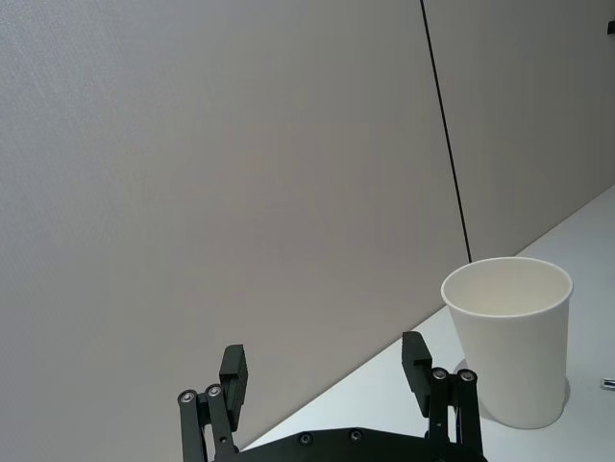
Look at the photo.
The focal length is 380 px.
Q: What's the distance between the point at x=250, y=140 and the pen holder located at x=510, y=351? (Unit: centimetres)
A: 25.5 cm
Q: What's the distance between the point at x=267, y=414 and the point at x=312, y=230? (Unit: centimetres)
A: 18.2 cm
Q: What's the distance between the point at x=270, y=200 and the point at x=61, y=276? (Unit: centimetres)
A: 16.9 cm
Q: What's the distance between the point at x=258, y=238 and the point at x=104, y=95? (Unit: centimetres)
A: 16.1 cm
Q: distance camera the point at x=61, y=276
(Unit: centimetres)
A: 26.5 cm
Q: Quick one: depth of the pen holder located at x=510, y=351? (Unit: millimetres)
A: 254 mm
